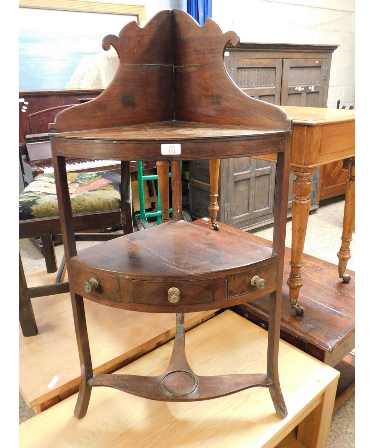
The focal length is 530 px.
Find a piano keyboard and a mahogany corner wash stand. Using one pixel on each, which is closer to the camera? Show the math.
Piano keyboard: at (79, 165), depth ≈ 290.4 cm
Mahogany corner wash stand: at (175, 251), depth ≈ 150.9 cm
Compare the depths: 150.9 < 290.4
Closer to the camera: mahogany corner wash stand
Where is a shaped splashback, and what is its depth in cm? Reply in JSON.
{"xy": [170, 81], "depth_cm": 156.7}
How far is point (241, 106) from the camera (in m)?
1.40
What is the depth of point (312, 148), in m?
1.73
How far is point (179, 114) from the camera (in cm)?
158.0
